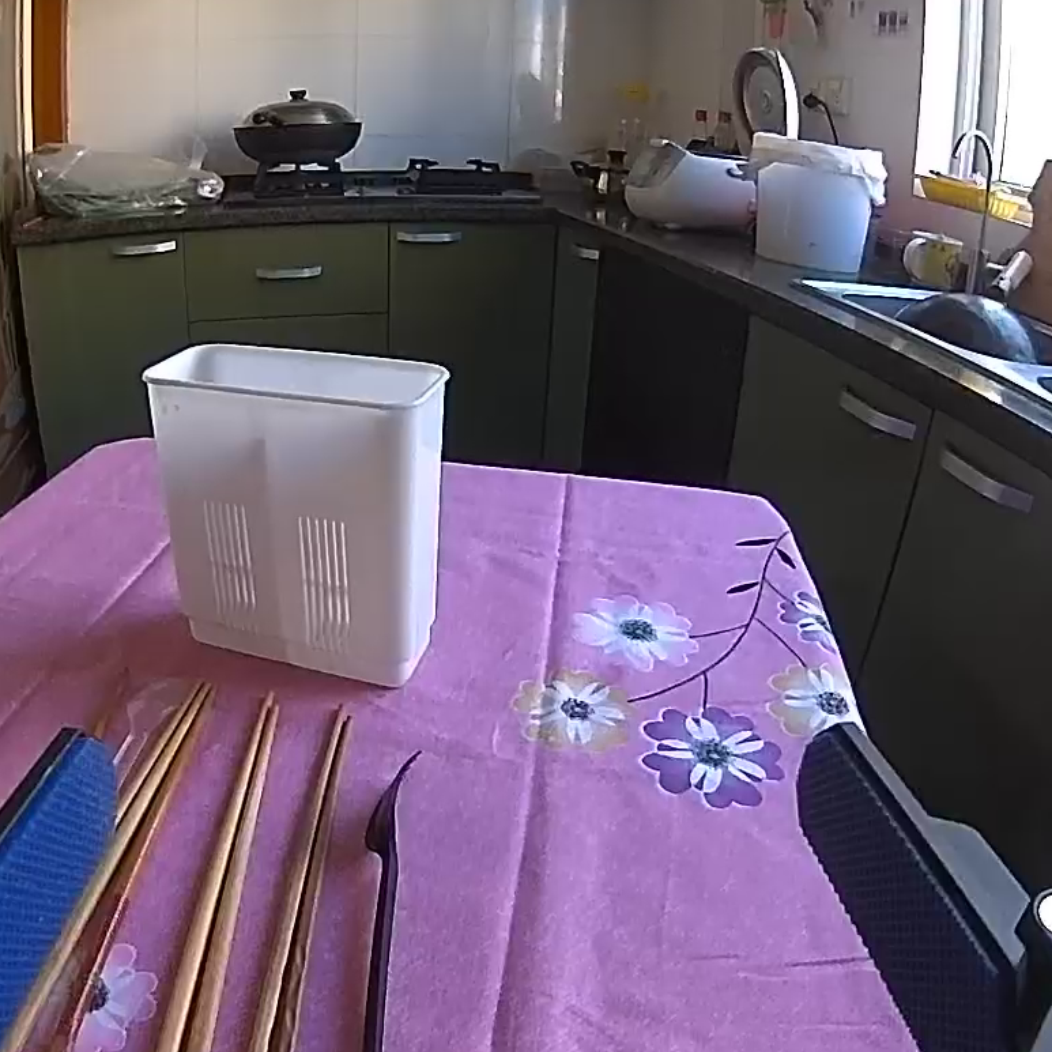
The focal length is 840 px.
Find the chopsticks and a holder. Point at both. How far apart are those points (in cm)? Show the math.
Chopsticks: pixel (210, 907), depth: about 29.5 cm
Holder: pixel (305, 512), depth: about 39.1 cm
Gap in the image plane: about 15.7 cm
Depth gap = 39.1 - 29.5 = 9.6 cm
Straight-line distance = sqrt(gap in the image plane^2 + depth gap^2) = sqrt(15.7^2 + 9.6^2) = 18.4 cm
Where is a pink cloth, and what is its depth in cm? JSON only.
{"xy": [523, 975], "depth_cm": 27.6}
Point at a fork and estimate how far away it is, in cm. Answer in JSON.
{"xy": [380, 920], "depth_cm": 29.5}
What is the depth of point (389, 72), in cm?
215.2
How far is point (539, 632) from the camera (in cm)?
47.9
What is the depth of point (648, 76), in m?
2.230
